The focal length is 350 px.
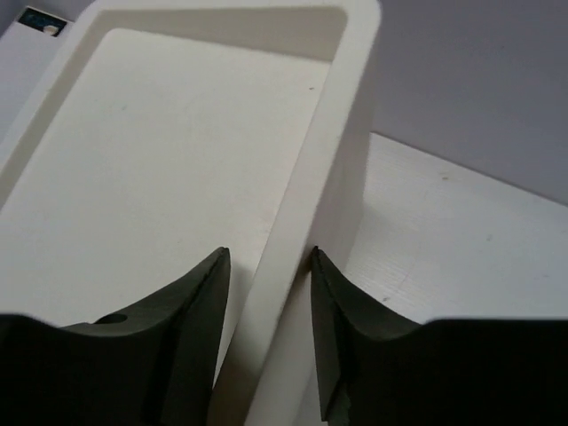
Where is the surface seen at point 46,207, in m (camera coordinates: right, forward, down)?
(-0.131, 0.189, -0.006)

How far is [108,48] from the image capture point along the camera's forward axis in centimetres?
21.6

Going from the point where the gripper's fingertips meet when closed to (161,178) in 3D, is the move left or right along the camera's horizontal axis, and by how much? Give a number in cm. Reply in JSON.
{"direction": "left", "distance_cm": 5.7}

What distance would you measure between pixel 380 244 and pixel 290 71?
0.842ft

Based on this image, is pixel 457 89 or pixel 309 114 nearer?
pixel 309 114

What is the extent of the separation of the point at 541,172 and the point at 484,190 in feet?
0.18

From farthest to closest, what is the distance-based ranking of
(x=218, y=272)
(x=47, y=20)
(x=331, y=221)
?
(x=47, y=20) → (x=331, y=221) → (x=218, y=272)

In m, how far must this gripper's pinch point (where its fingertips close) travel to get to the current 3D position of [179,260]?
0.05

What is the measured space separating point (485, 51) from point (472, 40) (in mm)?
14

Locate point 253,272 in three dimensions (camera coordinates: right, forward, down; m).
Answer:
(-0.014, 0.157, 0.025)

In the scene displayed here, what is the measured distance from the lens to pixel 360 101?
0.15 meters

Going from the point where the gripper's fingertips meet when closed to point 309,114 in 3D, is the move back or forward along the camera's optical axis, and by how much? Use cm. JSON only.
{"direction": "forward", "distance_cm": 2.3}

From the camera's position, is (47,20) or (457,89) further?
(47,20)

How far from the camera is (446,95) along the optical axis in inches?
12.52

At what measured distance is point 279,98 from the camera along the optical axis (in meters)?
0.18

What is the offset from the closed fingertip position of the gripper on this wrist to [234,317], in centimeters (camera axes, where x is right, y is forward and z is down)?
(-1.5, 0.4, 2.7)

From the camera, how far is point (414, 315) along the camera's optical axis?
1.191 ft

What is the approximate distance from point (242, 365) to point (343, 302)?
0.05 m

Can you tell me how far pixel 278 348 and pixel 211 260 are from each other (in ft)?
0.13

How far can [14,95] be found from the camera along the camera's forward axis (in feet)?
1.86

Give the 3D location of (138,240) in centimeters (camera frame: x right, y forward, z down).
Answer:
(-7.3, 17.3, 1.1)

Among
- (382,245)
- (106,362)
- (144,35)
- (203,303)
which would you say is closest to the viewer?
(106,362)

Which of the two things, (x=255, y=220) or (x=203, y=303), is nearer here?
(x=203, y=303)

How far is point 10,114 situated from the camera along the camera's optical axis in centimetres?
55.5

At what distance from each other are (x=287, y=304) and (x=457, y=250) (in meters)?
0.31

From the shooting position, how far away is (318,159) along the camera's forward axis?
13.0 centimetres

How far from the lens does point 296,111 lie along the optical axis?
17.5cm
